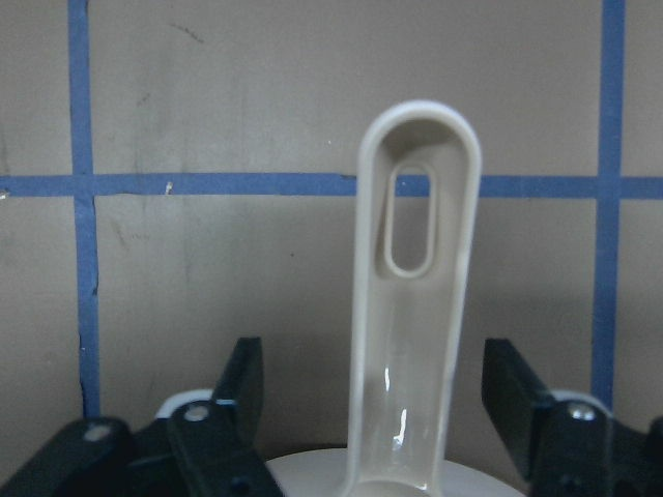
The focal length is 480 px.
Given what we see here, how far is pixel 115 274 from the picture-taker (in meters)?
0.22

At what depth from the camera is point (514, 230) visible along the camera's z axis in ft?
0.69

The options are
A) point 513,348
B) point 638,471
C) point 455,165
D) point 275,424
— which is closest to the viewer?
point 638,471

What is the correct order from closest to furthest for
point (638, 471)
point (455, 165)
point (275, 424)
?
point (638, 471) < point (455, 165) < point (275, 424)

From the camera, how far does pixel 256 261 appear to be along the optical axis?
0.22m

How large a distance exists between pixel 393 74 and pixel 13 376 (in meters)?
0.23

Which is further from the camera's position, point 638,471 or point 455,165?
point 455,165

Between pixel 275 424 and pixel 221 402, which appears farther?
pixel 275 424

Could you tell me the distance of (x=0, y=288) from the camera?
0.23m

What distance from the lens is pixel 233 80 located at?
0.22 meters

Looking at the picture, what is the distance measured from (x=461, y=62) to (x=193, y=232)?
0.14m

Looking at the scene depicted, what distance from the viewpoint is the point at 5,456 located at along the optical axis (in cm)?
22.9

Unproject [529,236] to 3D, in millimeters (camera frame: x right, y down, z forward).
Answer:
(85, -5, 209)

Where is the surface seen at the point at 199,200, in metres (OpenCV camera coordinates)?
(-0.062, -0.021, 0.219)

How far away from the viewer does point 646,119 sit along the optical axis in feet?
0.67

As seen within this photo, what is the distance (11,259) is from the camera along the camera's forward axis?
226 mm

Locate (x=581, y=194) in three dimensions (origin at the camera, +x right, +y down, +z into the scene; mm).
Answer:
(106, -23, 208)

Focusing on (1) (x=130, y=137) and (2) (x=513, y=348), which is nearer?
(2) (x=513, y=348)

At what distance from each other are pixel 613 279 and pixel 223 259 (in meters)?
0.17

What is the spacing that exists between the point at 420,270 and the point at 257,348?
0.09m

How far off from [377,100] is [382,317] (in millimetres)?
96

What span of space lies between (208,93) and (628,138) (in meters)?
0.18

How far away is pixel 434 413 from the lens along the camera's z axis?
0.607 ft
